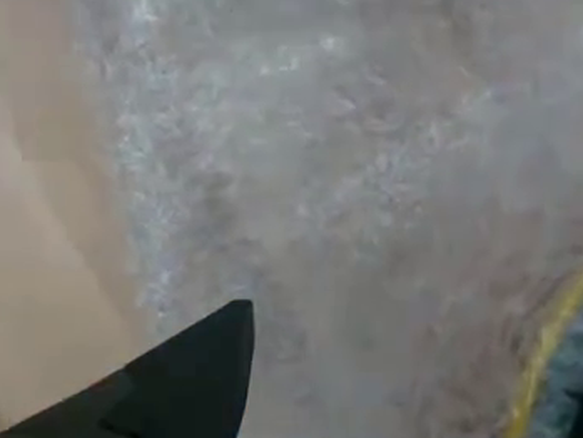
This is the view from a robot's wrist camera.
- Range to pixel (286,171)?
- ~153 millimeters
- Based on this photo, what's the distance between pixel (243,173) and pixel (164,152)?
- ~23 millimeters
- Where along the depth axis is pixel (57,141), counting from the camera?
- ~159 millimeters
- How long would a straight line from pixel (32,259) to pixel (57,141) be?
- ~34 millimeters
